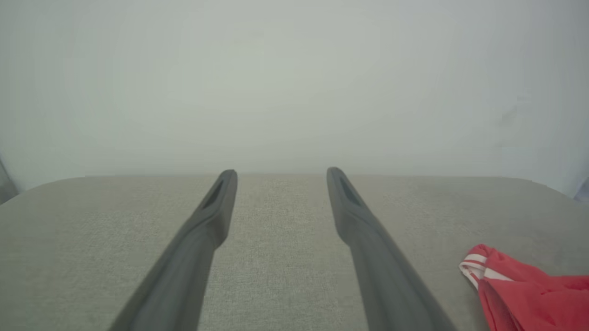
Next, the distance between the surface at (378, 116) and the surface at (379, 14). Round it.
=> 23cm.
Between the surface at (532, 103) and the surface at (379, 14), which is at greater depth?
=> The surface at (532, 103).
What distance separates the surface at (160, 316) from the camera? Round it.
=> 5cm.
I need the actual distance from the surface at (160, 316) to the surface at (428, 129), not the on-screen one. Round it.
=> 72cm.
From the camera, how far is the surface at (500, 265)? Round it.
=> 24cm.
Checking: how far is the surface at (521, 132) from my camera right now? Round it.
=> 68cm.
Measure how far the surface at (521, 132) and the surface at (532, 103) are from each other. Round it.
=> 9cm.
